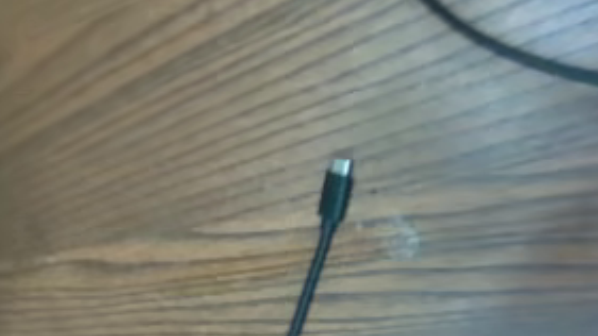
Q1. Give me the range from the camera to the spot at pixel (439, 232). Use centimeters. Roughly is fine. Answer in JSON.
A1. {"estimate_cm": 30}

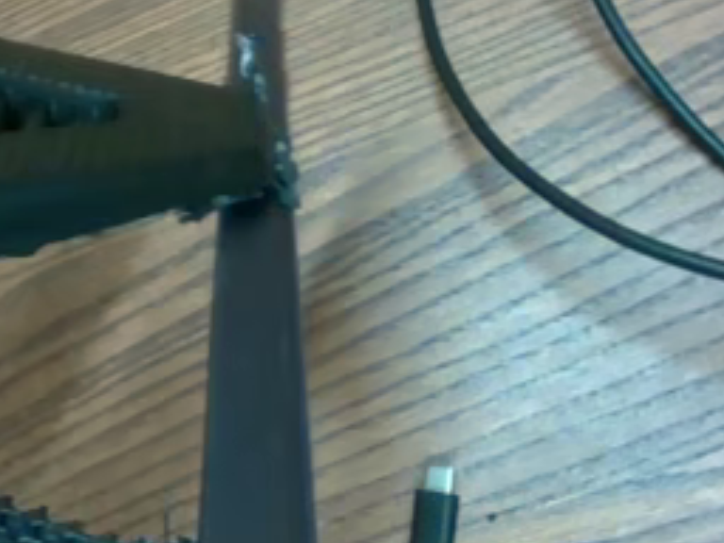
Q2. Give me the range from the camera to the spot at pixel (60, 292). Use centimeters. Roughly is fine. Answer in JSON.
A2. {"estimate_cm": 30}

